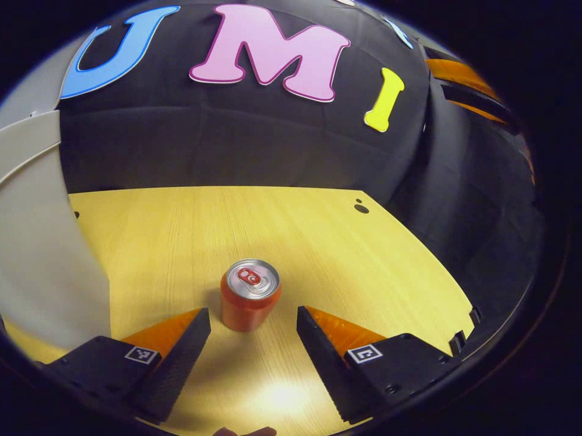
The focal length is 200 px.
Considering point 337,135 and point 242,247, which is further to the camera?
point 337,135

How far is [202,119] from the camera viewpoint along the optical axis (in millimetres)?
352

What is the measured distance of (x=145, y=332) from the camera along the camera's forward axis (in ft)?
0.248

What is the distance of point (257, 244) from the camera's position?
15.33 inches

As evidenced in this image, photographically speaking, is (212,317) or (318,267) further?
(318,267)

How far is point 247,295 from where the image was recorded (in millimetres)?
159

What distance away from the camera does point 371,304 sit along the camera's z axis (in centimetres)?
32.0

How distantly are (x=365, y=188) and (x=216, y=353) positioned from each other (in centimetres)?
83.9

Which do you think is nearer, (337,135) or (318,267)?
(318,267)

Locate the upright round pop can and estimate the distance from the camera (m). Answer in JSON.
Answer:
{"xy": [250, 294], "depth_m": 0.160}

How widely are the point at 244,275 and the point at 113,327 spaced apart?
22.7cm

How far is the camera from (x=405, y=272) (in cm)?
43.3

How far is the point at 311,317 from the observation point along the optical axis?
0.128 meters

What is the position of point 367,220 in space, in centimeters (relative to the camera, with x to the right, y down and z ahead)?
(25.2, 0.6, 60.6)

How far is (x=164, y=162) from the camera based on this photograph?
39.3 centimetres

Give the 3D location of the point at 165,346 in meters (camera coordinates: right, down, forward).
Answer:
(-0.065, 0.083, 0.068)

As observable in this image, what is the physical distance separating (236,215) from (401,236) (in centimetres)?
53.9

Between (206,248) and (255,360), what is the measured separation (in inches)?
9.57
